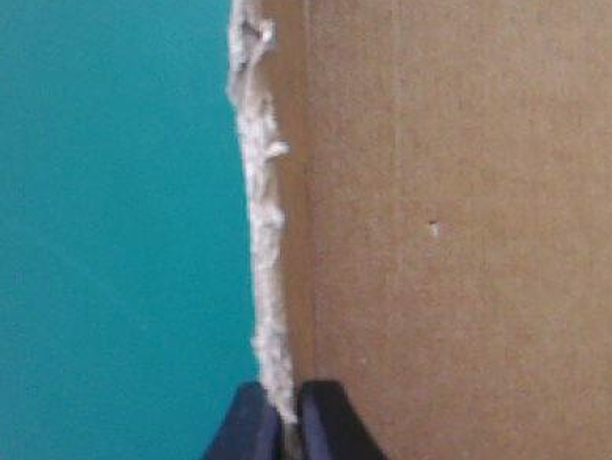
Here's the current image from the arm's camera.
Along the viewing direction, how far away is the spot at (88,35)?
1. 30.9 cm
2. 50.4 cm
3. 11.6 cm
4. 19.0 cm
2
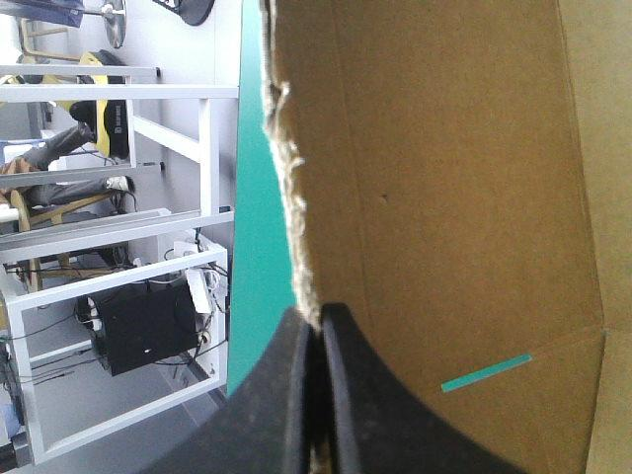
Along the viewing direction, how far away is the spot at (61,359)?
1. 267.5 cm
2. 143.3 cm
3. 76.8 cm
1
